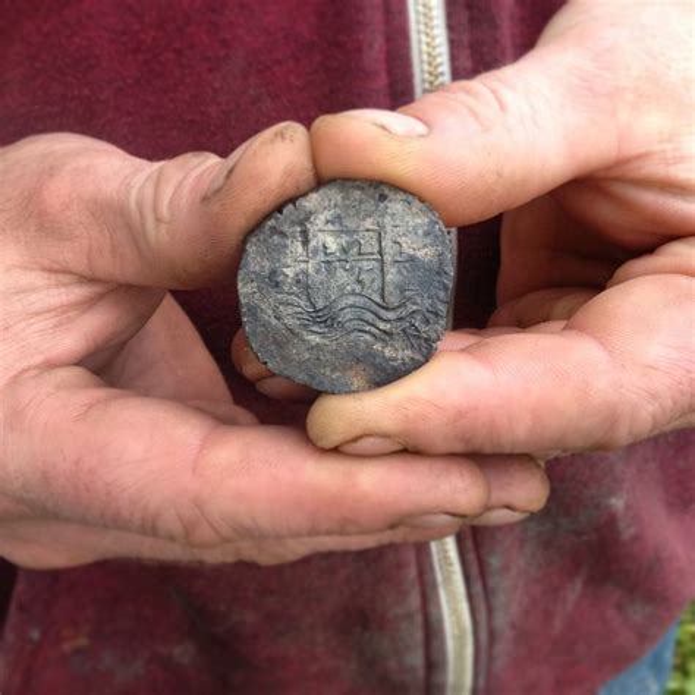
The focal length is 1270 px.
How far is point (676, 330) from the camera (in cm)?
21.0
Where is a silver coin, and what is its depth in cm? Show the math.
Position in the image: (346, 286)
Edge pixels: (252, 348), (443, 225)
Size in the image = sqrt((443 - 252)**2 + (348 - 225)**2) = 227 px
Actual size ~ 3.8 cm
Depth = focal length * actual size / size in the image = 1270 * 3.8 / 227 = 21.3 cm
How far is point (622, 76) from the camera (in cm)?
22.6
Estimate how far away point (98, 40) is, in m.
0.247
